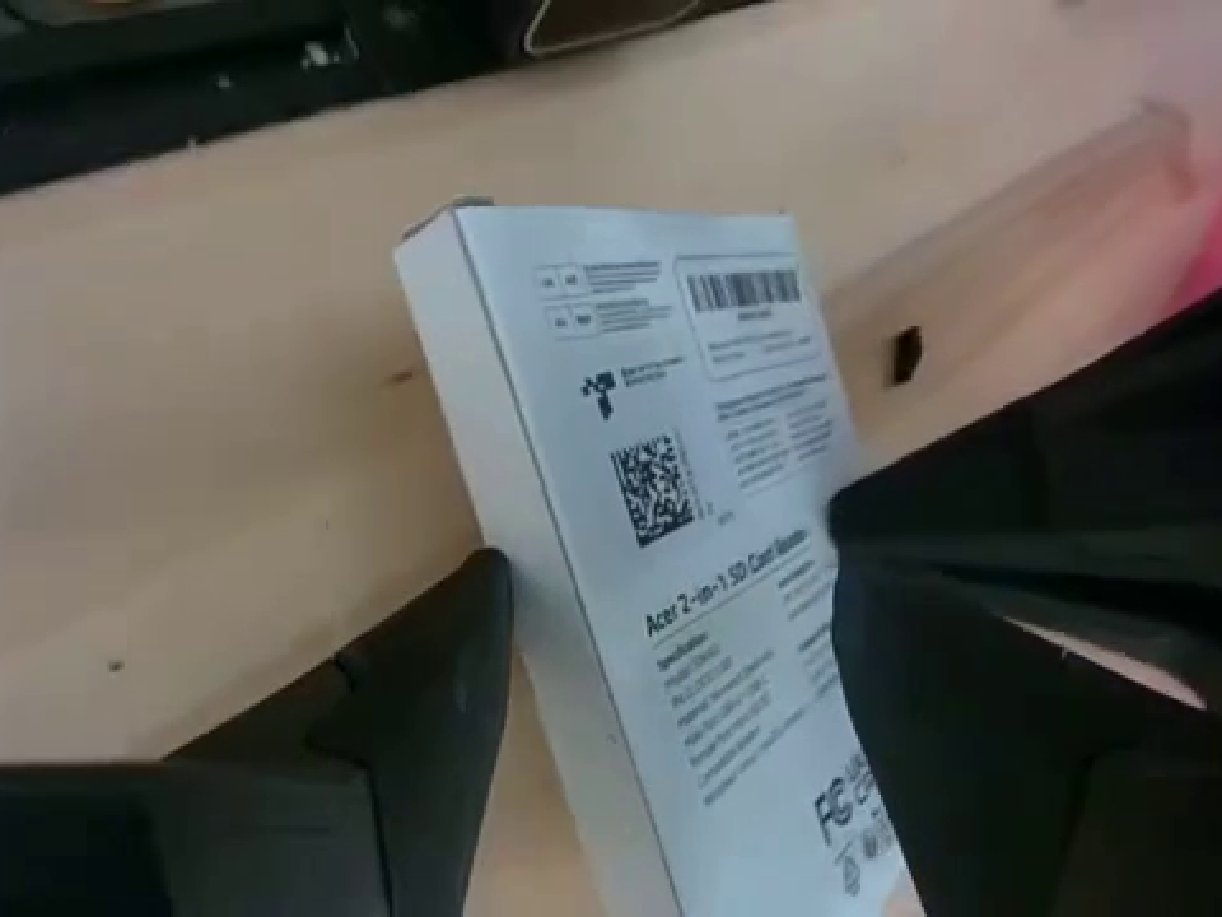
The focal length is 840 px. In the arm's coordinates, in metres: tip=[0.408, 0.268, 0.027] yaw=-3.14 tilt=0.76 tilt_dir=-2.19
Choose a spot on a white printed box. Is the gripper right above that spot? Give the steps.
White printed box: pixel (668, 485)
Spot straight below the gripper: (679, 597)
Gap right in the image ≈ -0.002 m
Gap up in the image ≈ 0.015 m
Image right, in the arm's axes = (cos(yaw), sin(yaw)) = (cos(-3.14), sin(-3.14)) = (-1.000, -0.002)
Image up, in the arm's axes = (-sin(yaw), cos(yaw)) = (0.002, -1.000)
Move = gap right × image right + gap up × image up = -0.002 × (-1.000, -0.002) + 0.015 × (0.002, -1.000) = (0.002, -0.015) m
Target = tip + move = (0.408, 0.268) + (0.002, -0.015) = (0.410, 0.253) m
Length of the move = √(0.002² + (-0.015)²) = 0.015 m
Lined up (within 0.02 m)? 0.015 < 0.02, so yes
